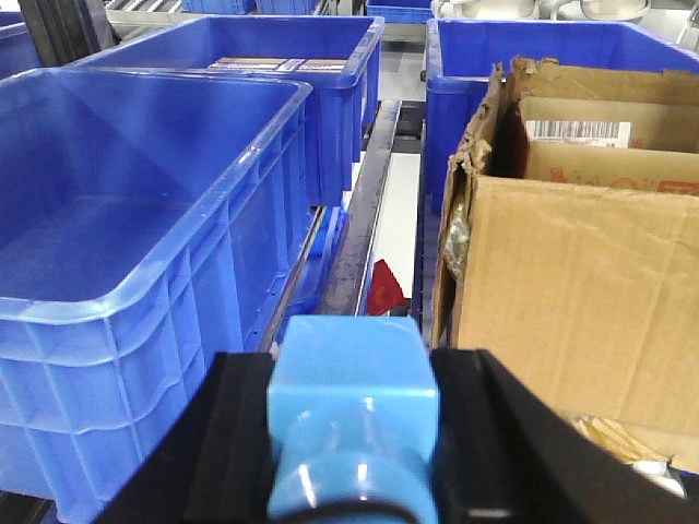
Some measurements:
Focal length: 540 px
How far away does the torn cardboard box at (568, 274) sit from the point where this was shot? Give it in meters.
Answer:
About 0.320 m.
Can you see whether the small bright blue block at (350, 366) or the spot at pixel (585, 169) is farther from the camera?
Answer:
The farther one is the spot at pixel (585, 169).
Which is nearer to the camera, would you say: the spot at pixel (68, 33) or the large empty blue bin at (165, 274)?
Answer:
Pretty sure it's the large empty blue bin at (165, 274).
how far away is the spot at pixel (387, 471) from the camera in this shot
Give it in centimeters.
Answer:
7.9 cm from the camera.
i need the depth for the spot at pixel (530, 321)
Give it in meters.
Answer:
The depth is 0.341 m.
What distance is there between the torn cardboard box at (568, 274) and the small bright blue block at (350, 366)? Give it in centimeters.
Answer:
I get 25.9 cm.
